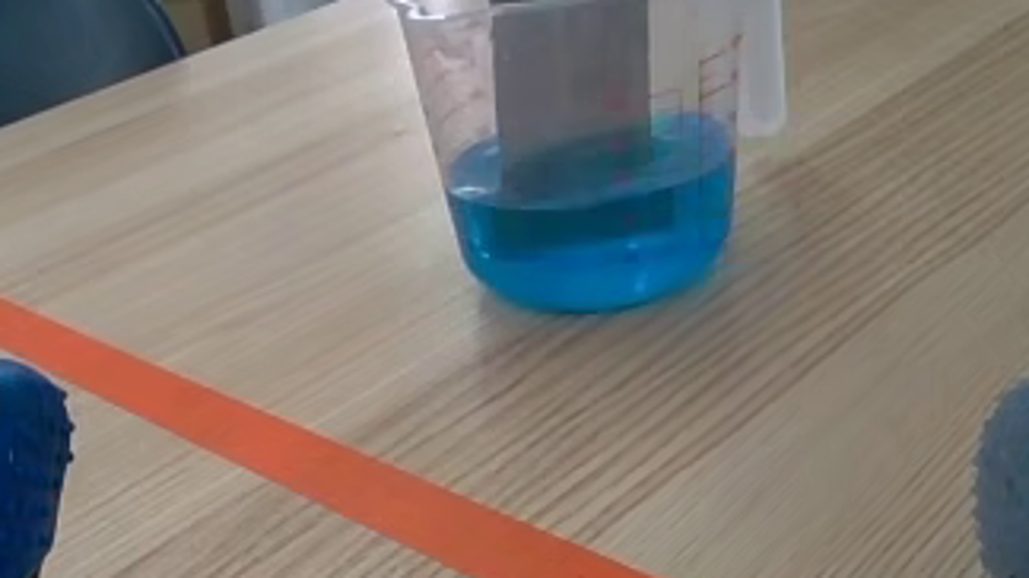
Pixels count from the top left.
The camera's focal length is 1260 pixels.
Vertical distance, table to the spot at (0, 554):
9cm.
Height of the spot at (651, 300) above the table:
0cm.
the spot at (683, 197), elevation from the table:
3cm.
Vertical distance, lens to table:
15cm.
